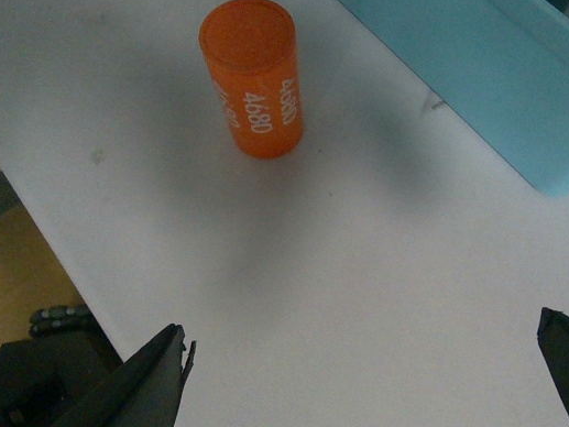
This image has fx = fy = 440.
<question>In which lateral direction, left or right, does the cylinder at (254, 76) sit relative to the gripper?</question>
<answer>left</answer>
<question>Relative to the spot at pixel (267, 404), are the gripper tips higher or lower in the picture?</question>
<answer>higher</answer>
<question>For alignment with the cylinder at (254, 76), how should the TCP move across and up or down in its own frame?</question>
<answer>left by 0.033 meters, then up by 0.030 meters</answer>
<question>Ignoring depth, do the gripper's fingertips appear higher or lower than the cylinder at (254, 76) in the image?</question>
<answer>lower</answer>
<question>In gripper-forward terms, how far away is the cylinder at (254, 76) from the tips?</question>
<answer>0.134 meters</answer>
